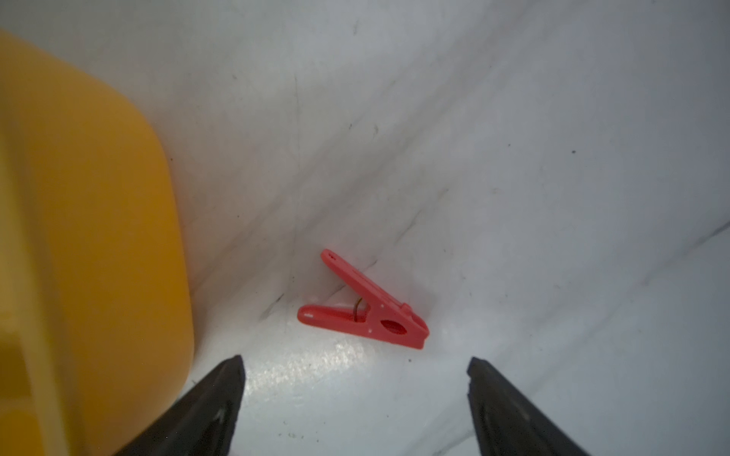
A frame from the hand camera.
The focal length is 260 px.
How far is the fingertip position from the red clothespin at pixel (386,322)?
It measures 24 millimetres.
